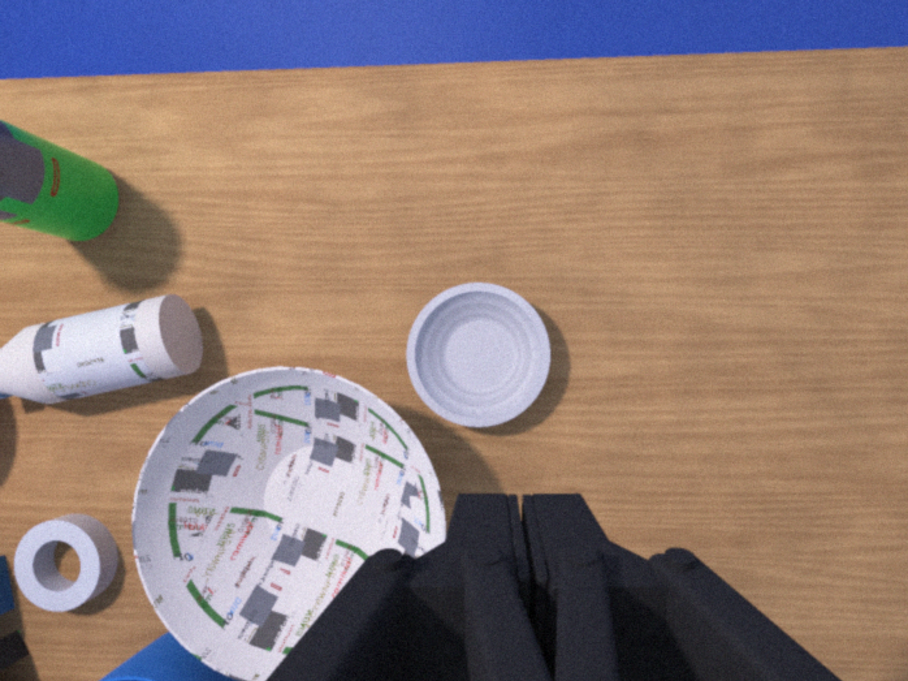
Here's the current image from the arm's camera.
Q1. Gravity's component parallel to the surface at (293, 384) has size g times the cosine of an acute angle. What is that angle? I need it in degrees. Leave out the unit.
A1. 34

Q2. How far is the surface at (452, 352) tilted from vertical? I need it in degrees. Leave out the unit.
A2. 88

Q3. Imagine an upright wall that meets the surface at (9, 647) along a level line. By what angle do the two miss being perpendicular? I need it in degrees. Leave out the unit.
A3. 90

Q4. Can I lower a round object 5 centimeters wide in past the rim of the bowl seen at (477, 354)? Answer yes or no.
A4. yes

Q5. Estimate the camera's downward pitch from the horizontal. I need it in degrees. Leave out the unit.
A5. 84

